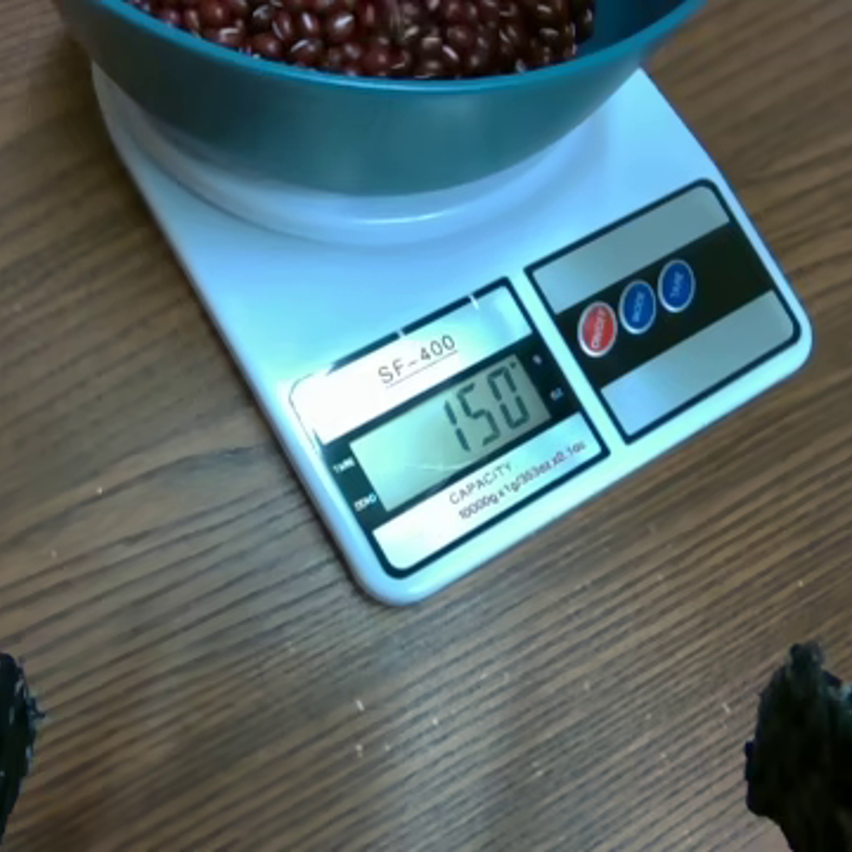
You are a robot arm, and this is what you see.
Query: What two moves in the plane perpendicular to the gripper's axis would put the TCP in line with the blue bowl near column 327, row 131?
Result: Left: 14 mm / up: 59 mm.
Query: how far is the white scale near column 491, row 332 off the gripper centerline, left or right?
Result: Right: 23 mm.
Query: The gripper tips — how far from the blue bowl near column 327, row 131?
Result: About 101 mm.
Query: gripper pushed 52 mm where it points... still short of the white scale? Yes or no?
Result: Yes.
